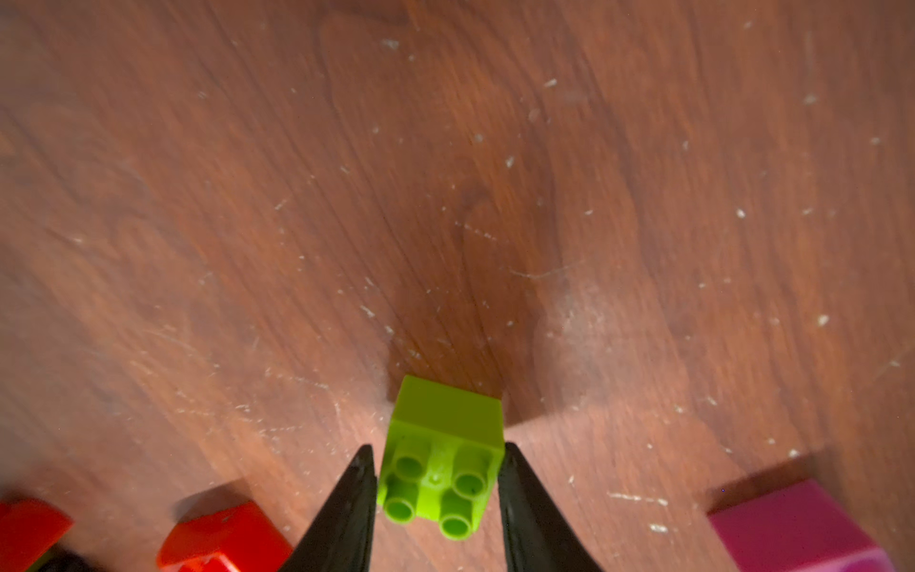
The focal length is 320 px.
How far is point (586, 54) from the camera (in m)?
0.074
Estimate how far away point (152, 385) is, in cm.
11.8
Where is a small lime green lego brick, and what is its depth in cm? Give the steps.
Position in the image: (446, 439)
Opposite edges: (385, 445), (497, 475)
Size in pixels = √((497 − 385)² + (475 − 445)²) = 116 px
Physical size ≈ 3.2 cm
Depth = focal length × physical size / size in pixels = 320 × 3.2 / 116 = 8.8 cm
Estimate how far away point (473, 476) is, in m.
0.088
